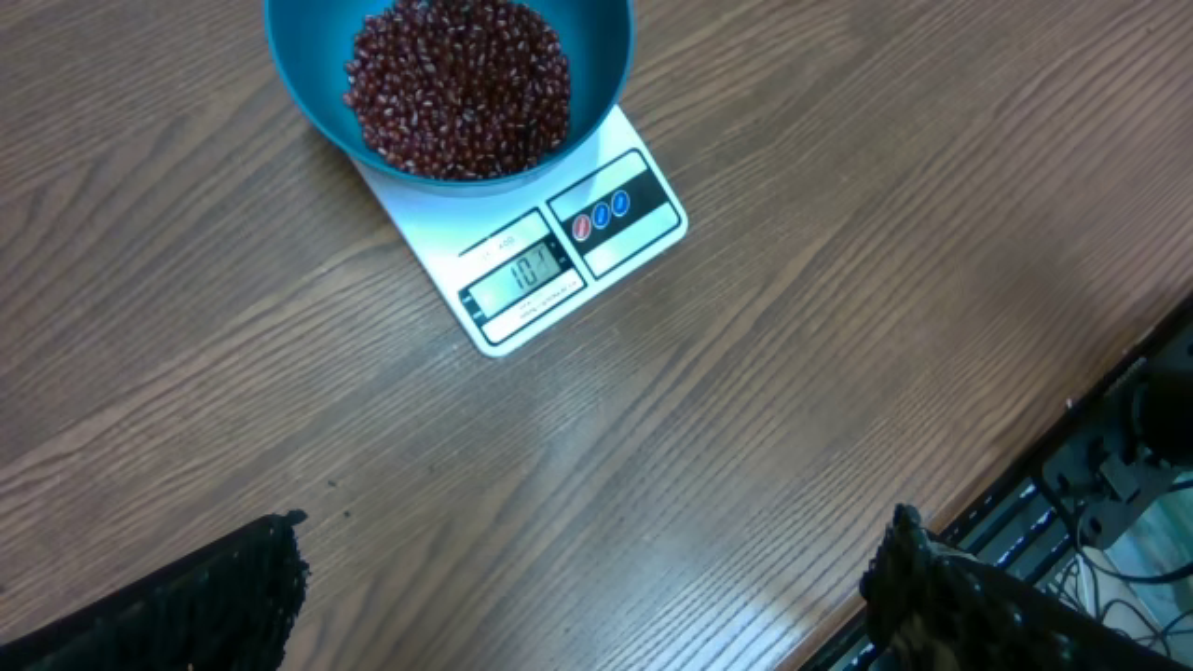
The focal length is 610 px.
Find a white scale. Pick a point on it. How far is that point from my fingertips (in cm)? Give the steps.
Where the fingertips would meet: at (592, 550), depth ≈ 9.5 cm
White scale: at (524, 250), depth ≈ 35.6 cm
Ahead = object depth − fingertip depth = 35.6 − 9.5 = 26.1 cm
Right of the fingertips ≈ -4.3 cm
Down from the fingertips ≈ -8.4 cm
Total distance = √(ahead² + right² + down²) = √(26.1² + (-4.3)² + (-8.4)²) = 27.8 cm
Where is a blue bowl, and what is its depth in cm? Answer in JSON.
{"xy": [312, 27], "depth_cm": 29.5}
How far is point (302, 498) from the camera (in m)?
0.336
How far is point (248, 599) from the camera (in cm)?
8.3
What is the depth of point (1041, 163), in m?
0.447
